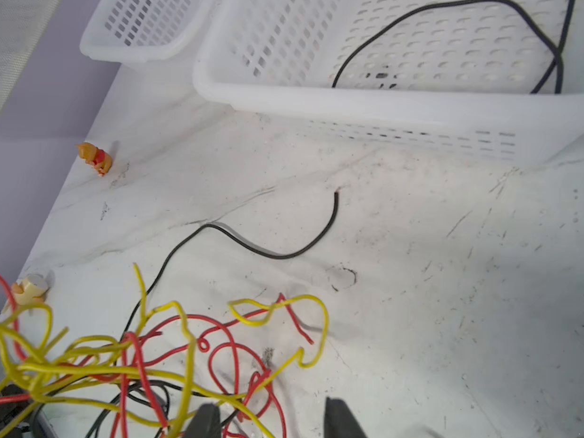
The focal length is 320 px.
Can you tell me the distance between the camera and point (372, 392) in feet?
0.675

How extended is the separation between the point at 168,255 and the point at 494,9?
351 millimetres

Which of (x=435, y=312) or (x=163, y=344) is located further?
(x=163, y=344)

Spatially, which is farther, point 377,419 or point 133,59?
point 133,59

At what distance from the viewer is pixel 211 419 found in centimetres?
8.1

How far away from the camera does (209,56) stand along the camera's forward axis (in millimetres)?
243

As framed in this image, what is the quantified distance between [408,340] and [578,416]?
8.2 centimetres

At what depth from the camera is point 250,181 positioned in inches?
12.74

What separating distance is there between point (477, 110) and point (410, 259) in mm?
114

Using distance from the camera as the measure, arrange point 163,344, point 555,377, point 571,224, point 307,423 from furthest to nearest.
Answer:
point 163,344, point 307,423, point 571,224, point 555,377

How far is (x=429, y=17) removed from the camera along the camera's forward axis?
0.924 ft

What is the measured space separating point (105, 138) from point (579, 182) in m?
0.588

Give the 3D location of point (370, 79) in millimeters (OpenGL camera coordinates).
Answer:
(67, 113, -289)

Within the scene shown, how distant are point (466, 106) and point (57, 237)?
0.574m

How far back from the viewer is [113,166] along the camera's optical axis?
47.2cm

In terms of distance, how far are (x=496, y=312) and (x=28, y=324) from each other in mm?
574

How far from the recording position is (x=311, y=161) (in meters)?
0.296

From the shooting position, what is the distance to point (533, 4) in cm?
24.3

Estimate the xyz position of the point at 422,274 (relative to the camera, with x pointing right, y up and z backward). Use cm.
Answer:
(8.6, -3.6, -21.8)

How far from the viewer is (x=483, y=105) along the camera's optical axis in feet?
0.435

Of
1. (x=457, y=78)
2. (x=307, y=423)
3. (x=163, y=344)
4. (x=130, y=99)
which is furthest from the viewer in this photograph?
(x=130, y=99)

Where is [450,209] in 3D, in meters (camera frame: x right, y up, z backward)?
(0.107, 0.005, -0.226)

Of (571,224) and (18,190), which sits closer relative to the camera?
(571,224)
